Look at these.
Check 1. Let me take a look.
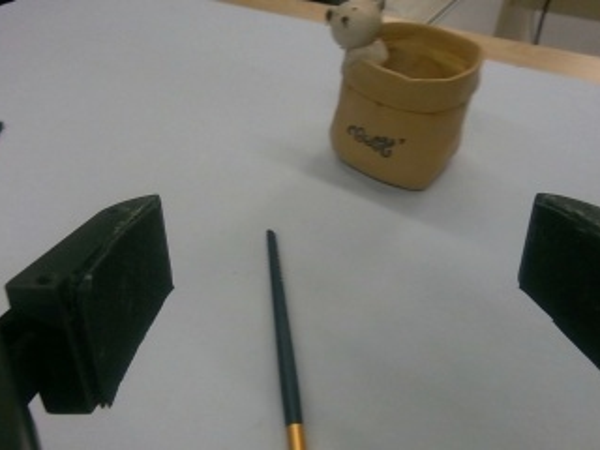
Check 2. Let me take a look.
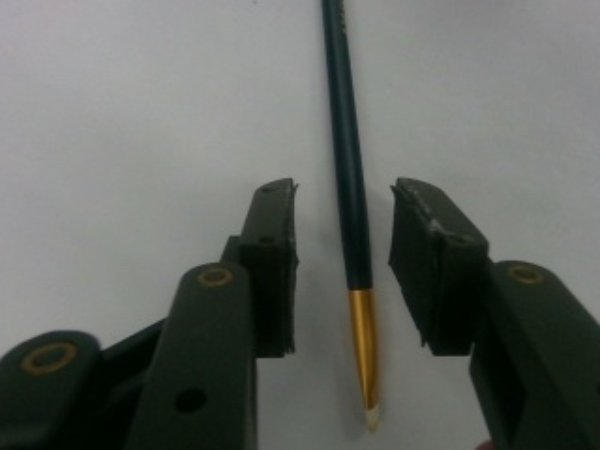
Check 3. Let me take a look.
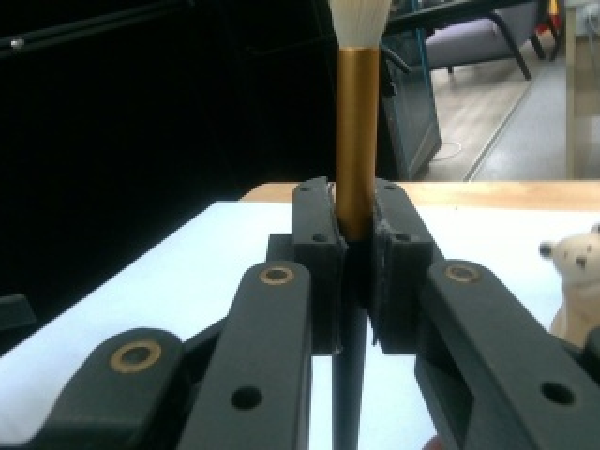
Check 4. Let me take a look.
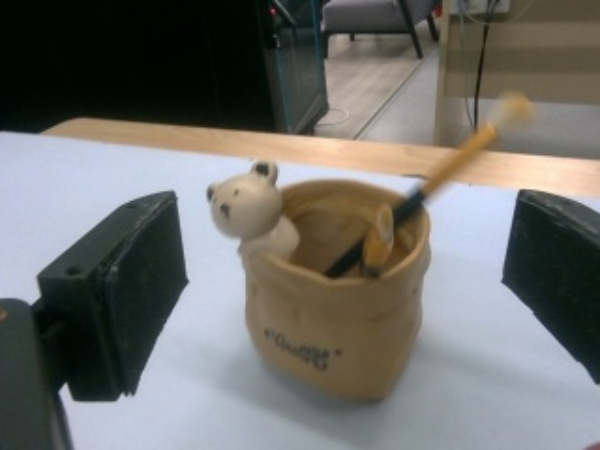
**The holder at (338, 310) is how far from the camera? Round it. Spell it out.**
fifteen centimetres

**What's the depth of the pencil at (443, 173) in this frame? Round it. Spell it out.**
sixteen centimetres

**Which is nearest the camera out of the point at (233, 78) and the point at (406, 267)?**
the point at (406, 267)

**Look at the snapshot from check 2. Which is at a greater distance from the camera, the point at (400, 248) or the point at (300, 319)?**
the point at (300, 319)

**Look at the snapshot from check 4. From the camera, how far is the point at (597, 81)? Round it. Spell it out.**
one hundred twenty centimetres

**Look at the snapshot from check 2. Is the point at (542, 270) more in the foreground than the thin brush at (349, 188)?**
yes

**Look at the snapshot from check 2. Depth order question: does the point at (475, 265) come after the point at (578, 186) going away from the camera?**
no

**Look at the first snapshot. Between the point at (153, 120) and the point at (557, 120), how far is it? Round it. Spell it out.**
thirty-two centimetres

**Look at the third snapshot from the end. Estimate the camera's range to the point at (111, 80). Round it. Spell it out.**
twelve centimetres

